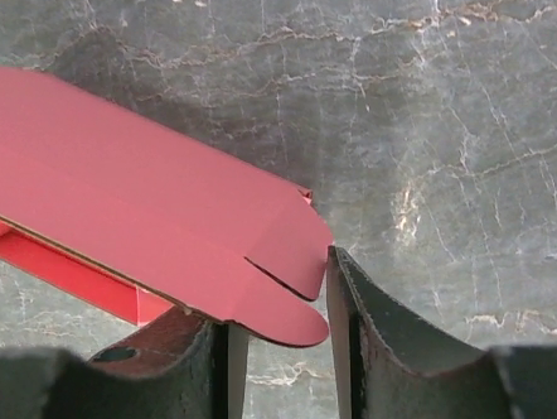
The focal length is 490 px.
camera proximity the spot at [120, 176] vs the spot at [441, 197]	spot at [120, 176]
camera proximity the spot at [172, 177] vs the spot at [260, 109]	spot at [172, 177]
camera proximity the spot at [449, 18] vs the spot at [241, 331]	spot at [241, 331]
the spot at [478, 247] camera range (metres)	0.206
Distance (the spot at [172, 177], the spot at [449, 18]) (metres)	0.128
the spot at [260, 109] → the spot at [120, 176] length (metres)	0.090
